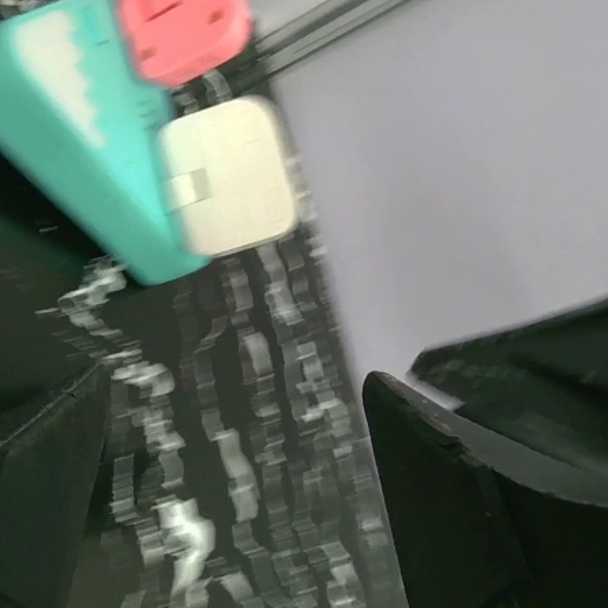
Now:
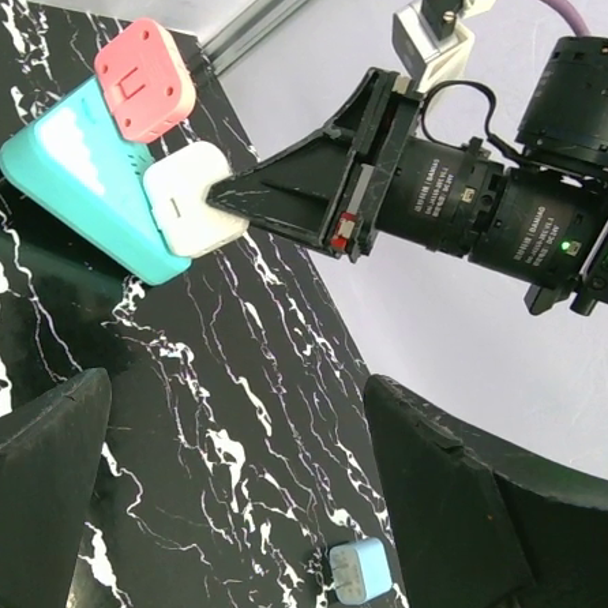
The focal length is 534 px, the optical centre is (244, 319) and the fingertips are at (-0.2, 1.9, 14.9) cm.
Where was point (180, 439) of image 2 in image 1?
[115, 508]
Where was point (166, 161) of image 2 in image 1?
[197, 118]
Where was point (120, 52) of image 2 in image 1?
out of view
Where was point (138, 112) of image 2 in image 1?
[164, 40]
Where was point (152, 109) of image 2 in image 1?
[184, 39]
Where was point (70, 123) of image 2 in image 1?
[64, 34]
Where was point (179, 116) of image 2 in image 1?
[222, 53]
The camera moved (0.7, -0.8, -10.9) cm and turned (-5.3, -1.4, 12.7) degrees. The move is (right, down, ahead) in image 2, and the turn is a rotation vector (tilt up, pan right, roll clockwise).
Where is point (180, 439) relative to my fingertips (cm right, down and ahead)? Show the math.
In image 1: (115, 508)
Lens distortion: small
Corrected for the turn = (115, 508) rotated by (5.3, 1.4, -12.7) degrees = (170, 475)
Disparity in y = 475 - 439 = 36 px
Pixels from centre = 475 - 319 = 156 px
Depth = (focal length * move down - pixels from centre * move ahead) / disparity = (534 * (-0.8) - 156 * (-10.9)) / 36 = (-427.2 - (-1700.4)) / 36 = 1273.2 / 36 = 35.4 cm
Right of the camera = (x - centre x) * depth / focal length = (180 - 244) * 35.4 / 534 = -4.2 cm
Down from the camera = (y - centre y) * depth / focal length = (439 - 319) * 35.4 / 534 = 8.0 cm
Offset = (right, down, depth) - fingertips = (-4.2, 8.0, 35.4) - (-0.2, 1.9, 14.9) = (-4.0, 6.1, 20.5) cm
If I closed now, would that point be between the fingertips? no
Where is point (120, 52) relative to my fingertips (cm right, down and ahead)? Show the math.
In image 1: out of view, so can't triangulate
Depth ~ 32.9 cm
Right of the camera ~ -7.7 cm
Down from the camera ~ -16.7 cm
Offset = (right, down, depth) - fingertips = (-7.7, -16.7, 32.9) - (-0.2, 1.9, 14.9) = (-7.5, -18.6, 18.0) cm
If I closed now, would that point be between the fingertips? no
